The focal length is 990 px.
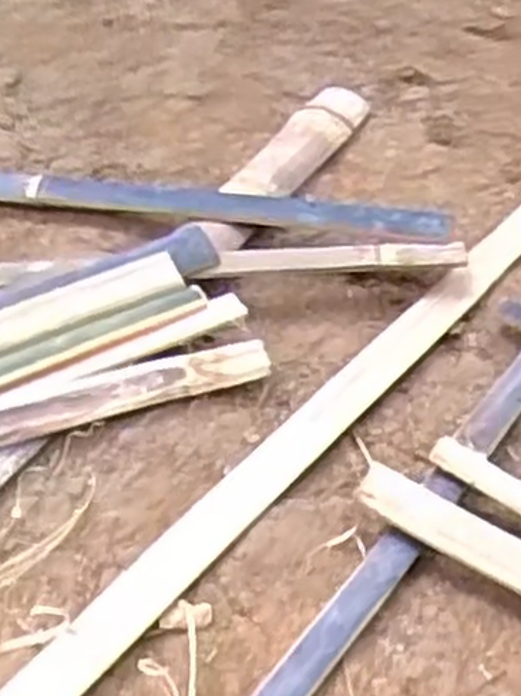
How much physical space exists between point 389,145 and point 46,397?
0.402m

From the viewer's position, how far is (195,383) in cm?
64.0

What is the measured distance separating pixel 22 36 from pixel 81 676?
2.229ft

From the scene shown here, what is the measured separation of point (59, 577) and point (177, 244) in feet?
0.841

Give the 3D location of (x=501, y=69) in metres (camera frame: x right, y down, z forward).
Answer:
(0.229, -0.261, 0.953)

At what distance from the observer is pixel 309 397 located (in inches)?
26.04

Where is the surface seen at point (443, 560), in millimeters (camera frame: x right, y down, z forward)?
(109, 126, 573)

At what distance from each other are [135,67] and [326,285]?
0.320 meters

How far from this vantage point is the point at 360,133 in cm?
87.2

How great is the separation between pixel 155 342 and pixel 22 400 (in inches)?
3.71

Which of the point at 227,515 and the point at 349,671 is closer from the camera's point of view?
the point at 349,671

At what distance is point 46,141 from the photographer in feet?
2.824

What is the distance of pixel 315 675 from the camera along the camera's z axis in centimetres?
50.8

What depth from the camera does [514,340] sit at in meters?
0.700

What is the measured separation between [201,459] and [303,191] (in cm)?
28.8

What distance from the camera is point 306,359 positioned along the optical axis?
0.696 metres

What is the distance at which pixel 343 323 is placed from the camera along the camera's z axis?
72.8 centimetres

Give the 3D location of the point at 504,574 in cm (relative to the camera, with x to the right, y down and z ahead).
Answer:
(14.0, 13.0, 54.9)

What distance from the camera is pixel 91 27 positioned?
3.276 feet
